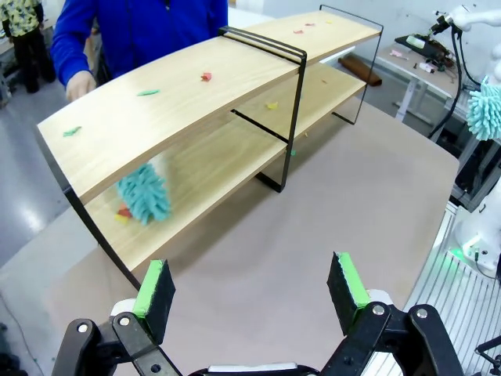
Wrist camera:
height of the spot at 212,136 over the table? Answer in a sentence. The spot at 212,136 is 15.5 centimetres above the table.
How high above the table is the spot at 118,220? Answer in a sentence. Measured up from the table, the spot at 118,220 is at 15.9 centimetres.
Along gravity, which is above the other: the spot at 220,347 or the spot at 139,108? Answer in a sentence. Of the spot at 220,347 and the spot at 139,108, the spot at 139,108 is higher.
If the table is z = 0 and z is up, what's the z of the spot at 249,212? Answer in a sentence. Measured up from the table, the spot at 249,212 is at 0.0 centimetres.
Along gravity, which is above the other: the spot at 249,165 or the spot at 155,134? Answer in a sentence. Of the spot at 249,165 and the spot at 155,134, the spot at 155,134 is higher.
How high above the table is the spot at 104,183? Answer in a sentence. Measured up from the table, the spot at 104,183 is at 33.3 centimetres.
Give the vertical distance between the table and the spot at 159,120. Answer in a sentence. The spot at 159,120 is 33.9 centimetres above the table.
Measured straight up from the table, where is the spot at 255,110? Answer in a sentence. The spot at 255,110 is 15.9 centimetres above the table.
